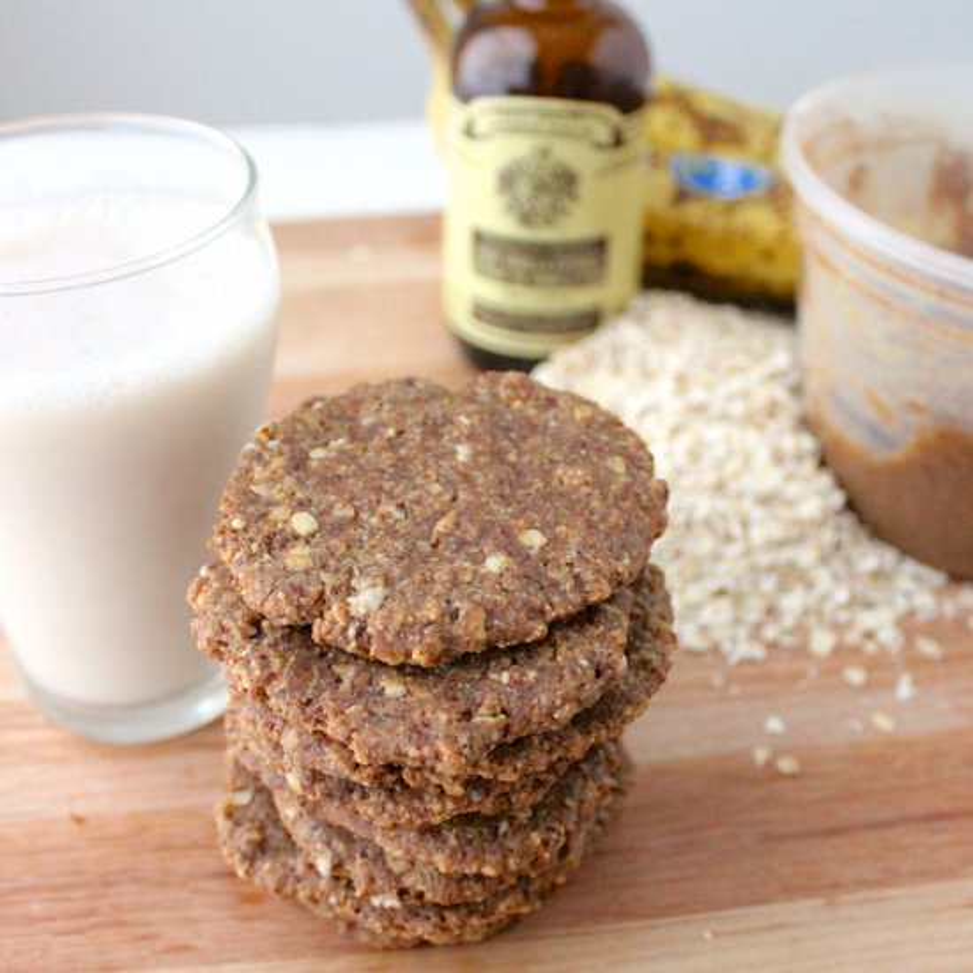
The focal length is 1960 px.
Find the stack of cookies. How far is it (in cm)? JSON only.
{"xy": [434, 650], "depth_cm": 29.5}
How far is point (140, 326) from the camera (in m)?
0.331
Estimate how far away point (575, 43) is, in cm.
45.0
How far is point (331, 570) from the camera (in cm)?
30.6
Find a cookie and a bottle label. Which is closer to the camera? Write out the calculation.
Cookie: pixel (437, 515), depth ≈ 31.8 cm
Bottle label: pixel (540, 220), depth ≈ 46.5 cm
Compare the depths: 31.8 < 46.5
Closer: cookie
